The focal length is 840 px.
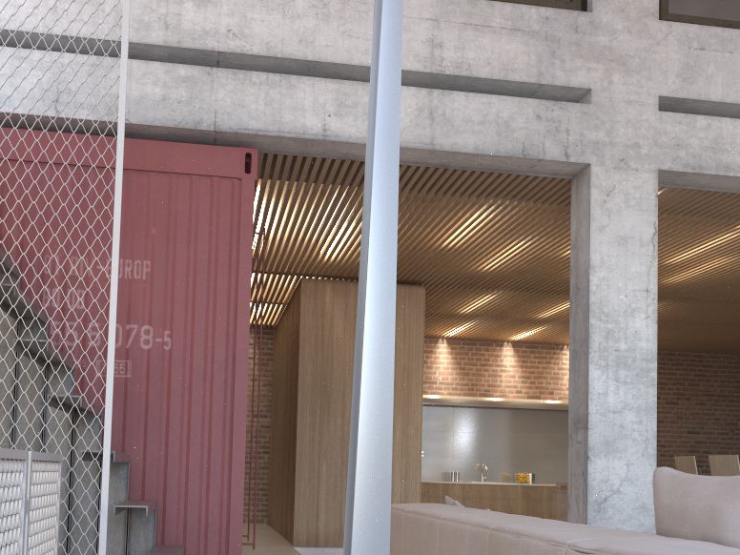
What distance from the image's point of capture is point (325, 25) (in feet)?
20.4

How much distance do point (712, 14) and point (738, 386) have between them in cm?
976

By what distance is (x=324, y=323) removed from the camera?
32.0 feet

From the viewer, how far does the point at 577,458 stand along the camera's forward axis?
239 inches

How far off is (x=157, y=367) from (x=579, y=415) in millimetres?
3045

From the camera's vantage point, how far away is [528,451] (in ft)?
44.6

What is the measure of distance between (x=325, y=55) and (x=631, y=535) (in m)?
4.56

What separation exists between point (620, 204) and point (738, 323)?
7.01m

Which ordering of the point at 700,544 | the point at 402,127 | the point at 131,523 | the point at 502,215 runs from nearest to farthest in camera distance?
the point at 700,544 < the point at 131,523 < the point at 402,127 < the point at 502,215

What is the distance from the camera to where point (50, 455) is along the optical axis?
3.91 meters

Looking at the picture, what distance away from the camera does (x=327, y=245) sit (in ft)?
28.5

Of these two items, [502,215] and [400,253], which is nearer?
[502,215]

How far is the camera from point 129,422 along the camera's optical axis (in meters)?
5.46

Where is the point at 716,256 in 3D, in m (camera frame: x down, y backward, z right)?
(-0.19, -8.81, 3.50)

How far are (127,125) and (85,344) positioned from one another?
4.96ft

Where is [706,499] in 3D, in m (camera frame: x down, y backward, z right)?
(0.59, -2.22, 0.90)

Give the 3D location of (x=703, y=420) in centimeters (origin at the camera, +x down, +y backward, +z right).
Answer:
(250, -1478, 585)

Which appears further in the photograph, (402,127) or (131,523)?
(402,127)

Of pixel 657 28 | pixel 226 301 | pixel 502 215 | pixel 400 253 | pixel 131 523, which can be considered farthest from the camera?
pixel 400 253

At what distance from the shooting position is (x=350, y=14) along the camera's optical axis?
248 inches

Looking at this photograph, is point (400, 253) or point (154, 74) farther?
point (400, 253)

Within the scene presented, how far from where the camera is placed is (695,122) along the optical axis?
6.65 m

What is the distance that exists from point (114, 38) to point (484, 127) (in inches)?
103
